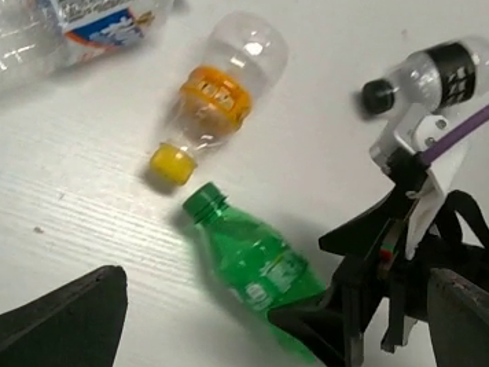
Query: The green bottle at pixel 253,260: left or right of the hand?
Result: left
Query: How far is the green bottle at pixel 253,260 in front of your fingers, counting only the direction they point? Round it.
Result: approximately 14 cm
